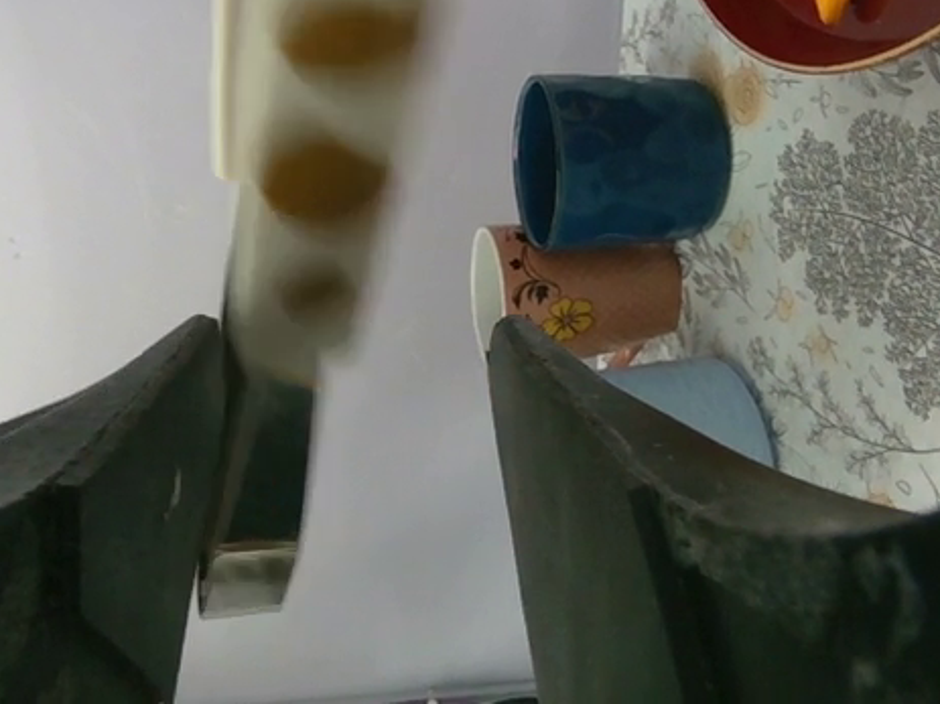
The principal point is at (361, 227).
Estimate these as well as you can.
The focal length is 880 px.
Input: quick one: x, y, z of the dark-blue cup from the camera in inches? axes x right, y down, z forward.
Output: (4.8, -1.7, 16.1)
